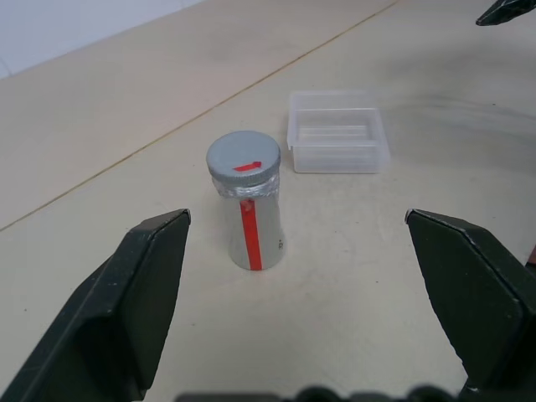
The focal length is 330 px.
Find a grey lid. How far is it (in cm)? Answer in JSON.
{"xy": [243, 158], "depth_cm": 20.3}
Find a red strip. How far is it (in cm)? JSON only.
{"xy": [246, 204], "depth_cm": 21.0}
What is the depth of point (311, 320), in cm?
23.1
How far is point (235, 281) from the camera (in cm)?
25.6
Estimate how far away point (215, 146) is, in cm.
21.1
